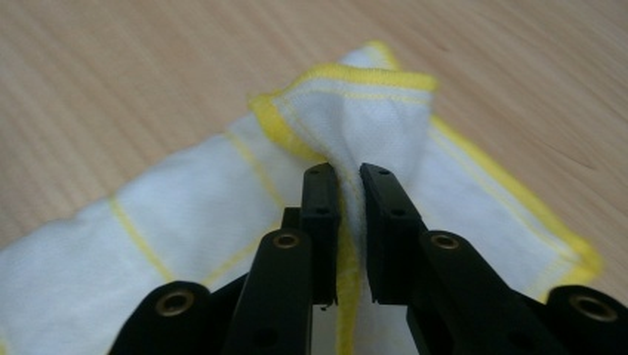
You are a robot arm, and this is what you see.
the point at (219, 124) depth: 14.1 centimetres
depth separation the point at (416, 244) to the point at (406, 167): 5.6 centimetres
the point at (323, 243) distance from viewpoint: 7.5 centimetres
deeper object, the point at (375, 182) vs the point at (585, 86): The point at (585, 86)
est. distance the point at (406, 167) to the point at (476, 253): 6.6 centimetres
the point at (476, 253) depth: 6.5 centimetres
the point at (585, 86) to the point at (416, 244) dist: 19.9 centimetres
